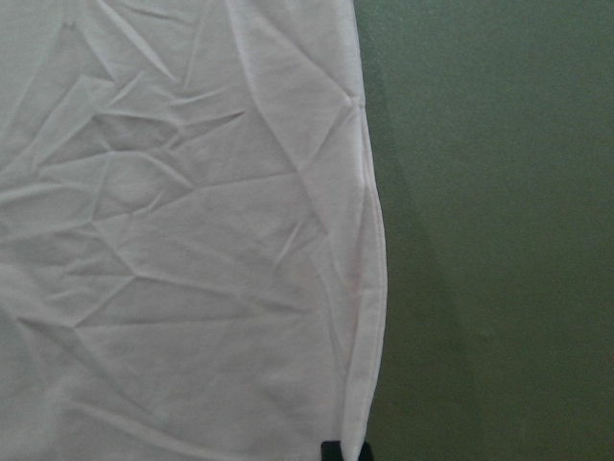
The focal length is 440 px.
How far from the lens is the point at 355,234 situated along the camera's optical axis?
0.165m

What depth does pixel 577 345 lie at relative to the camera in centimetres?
15.8

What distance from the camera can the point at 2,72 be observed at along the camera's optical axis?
7.03 inches

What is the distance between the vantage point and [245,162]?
0.170 metres

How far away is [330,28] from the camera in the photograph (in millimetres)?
172

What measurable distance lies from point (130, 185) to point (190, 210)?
26 millimetres

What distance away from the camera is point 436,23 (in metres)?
0.170

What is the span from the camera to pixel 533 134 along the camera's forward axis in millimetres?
165

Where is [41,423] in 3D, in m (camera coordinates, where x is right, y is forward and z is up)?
(-0.101, 0.167, -0.073)

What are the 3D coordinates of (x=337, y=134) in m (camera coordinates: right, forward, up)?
(0.011, 0.169, 0.036)

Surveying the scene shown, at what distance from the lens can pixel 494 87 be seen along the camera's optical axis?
0.167 meters

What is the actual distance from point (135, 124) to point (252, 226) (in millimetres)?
61

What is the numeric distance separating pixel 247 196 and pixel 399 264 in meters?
0.062

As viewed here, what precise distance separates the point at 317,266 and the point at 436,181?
5.5 cm

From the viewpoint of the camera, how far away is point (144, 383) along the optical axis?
0.166 meters

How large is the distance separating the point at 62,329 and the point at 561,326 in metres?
0.185

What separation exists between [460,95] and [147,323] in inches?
5.77

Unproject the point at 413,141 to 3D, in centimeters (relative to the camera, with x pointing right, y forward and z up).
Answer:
(4.0, 16.8, 3.3)
